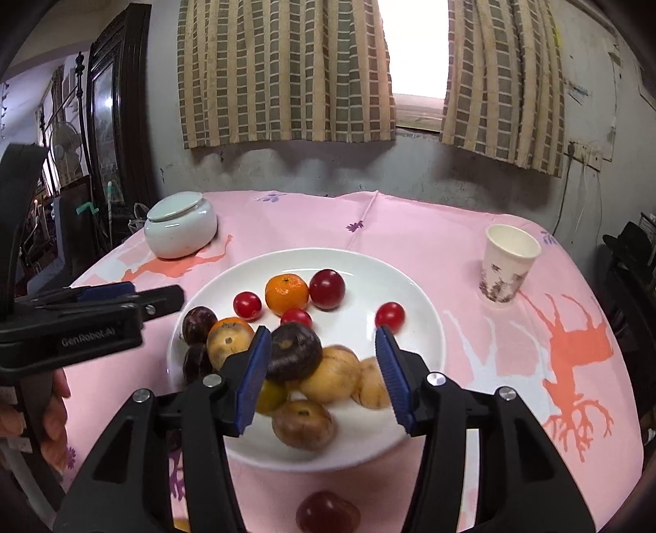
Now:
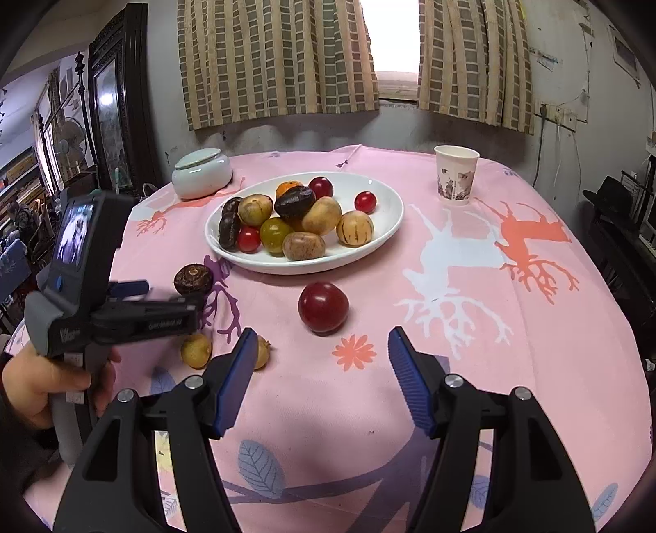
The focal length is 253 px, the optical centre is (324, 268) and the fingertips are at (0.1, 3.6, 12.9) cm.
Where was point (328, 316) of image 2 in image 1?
out of view
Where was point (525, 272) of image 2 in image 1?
[567, 423]
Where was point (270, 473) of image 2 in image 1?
out of view
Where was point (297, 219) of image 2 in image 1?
[293, 381]
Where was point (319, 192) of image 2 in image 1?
[327, 295]
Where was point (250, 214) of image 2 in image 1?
[224, 364]
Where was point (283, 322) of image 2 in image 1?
[276, 516]
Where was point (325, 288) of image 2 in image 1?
[333, 508]
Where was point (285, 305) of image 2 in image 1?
[280, 497]
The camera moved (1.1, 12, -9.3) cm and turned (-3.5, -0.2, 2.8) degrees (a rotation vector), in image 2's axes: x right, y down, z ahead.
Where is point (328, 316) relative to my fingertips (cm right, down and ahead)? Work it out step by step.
In image 1: out of view, so can't triangulate
Depth ≈ 18.6 cm
Right of the camera = (x - centre x) · depth / focal length = (328 - 324) · 18.6 / 253 = 0.3 cm
Down from the camera = (y - centre y) · depth / focal length = (316 - 268) · 18.6 / 253 = 3.5 cm
Offset = (right, down, depth) - fingertips = (0.3, 3.5, 18.6) - (0.1, 3.6, 12.9) = (0.2, -0.1, 5.7) cm
Would the fingertips close on that exact spot? no
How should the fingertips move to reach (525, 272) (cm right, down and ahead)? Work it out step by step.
In image 1: (567, 423)
Lens distortion: too large to triangulate
Depth ≈ 21.2 cm
Right of the camera ≈ 22.1 cm
Down from the camera ≈ 0.4 cm
Offset = (right, down, depth) - fingertips = (22.1, 0.4, 21.2) - (0.1, 3.6, 12.9) = (22.0, -3.2, 8.3) cm
Would the fingertips close on that exact spot? no
